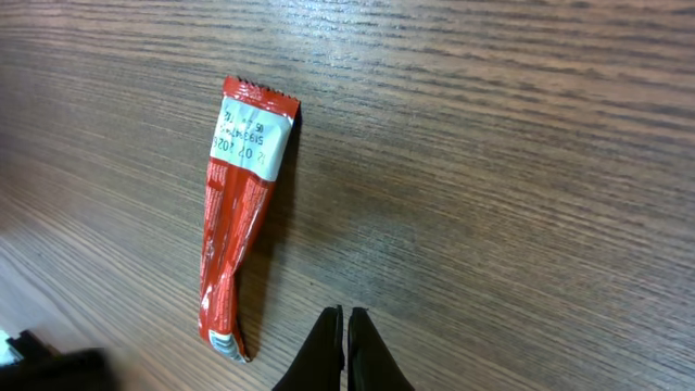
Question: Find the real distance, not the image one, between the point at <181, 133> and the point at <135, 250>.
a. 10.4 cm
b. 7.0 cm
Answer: a.

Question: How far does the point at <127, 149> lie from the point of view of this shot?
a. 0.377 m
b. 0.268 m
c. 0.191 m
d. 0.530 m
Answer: c.

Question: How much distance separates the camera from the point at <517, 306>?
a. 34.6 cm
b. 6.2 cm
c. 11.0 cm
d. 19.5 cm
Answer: c.

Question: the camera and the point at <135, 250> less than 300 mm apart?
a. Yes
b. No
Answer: a.

